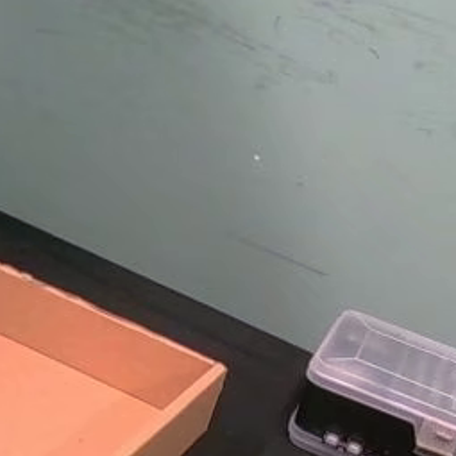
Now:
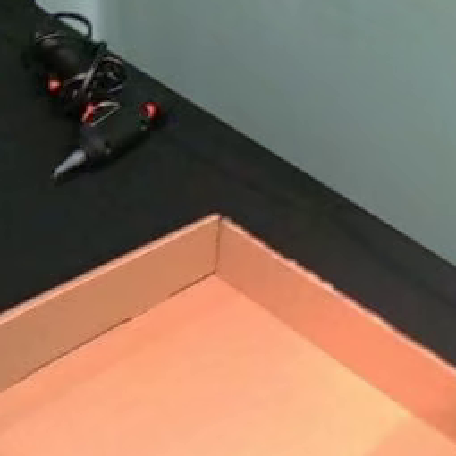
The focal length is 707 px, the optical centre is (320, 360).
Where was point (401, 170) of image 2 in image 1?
[116, 245]
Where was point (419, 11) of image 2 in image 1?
[117, 95]
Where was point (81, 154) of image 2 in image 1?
out of view
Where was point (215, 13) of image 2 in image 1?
out of view
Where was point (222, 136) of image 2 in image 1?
out of view
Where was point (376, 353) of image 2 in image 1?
[84, 337]
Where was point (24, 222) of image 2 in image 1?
out of view
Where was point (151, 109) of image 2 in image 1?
out of view
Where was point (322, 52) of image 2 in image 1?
[26, 137]
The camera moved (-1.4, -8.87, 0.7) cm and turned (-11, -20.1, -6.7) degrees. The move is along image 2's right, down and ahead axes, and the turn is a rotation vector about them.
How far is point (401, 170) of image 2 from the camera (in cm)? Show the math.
In image 1: (116, 245)
Lens distortion: small
Without the rotation = (116, 245) rotated by (11, 20.1, 6.7) degrees = (389, 96)
Shift in y = 96 - 170 = -74 px
Pixels from centre = 96 - 360 = -264 px
Depth = (focal length · move down - pixels from centre · move ahead) / shift = (707 · (-8.87) - (-264) · 0.7) / (-74) = (-6271.09 - (-184.8)) / (-74) = -6086.29 / (-74) = 82.2 cm
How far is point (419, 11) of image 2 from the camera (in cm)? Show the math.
In image 1: (117, 95)
Lens distortion: small
Without the rotation = (117, 95) rotated by (11, 20.1, 6.7) degrees = (406, -72)
Shift in y = -72 - 11 = -83 px
Pixels from centre = -72 - 360 = -432 px
Depth = (focal length · move down - pixels from centre · move ahead) / shift = (707 · (-8.87) - (-432) · 0.7) / (-83) = (-6271.09 - (-302.4)) / (-83) = -5968.69 / (-83) = 71.9 cm
